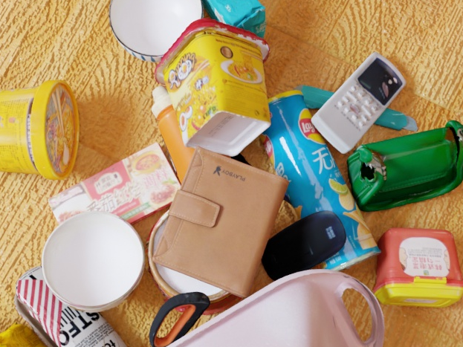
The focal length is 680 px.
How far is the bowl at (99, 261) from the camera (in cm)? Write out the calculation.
Edges: (40, 260), (145, 260)
True size parallel to the image plane ≈ 11.8 cm
Apparent size = 145 − 40 = 105 px
Depth = focal length × true size ÷ apparent size = 680 × 11.8 ÷ 105 = 76.4 cm
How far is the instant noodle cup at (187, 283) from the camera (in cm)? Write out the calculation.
Edges: (152, 228), (224, 310)
True size parallel to the image plane ≈ 12.4 cm
Apparent size = √((224 − 152)² + (310 − 228)²) = 109 px
Depth = focal length × true size ÷ apparent size = 680 × 12.4 ÷ 109 = 77.4 cm
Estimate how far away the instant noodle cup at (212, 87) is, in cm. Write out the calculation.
Edges: (213, 19), (213, 152)
True size parallel to the image plane ≈ 15.3 cm
Apparent size = 152 − 19 = 133 px
Depth = focal length × true size ÷ apparent size = 680 × 15.3 ÷ 133 = 78.2 cm
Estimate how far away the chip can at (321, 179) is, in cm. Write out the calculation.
Edges: (270, 98), (353, 265)
True size parallel to the image plane ≈ 21.7 cm
Apparent size = √((353 − 270)² + (265 − 98)²) = 186 px
Depth = focal length × true size ÷ apparent size = 680 × 21.7 ÷ 186 = 79.3 cm
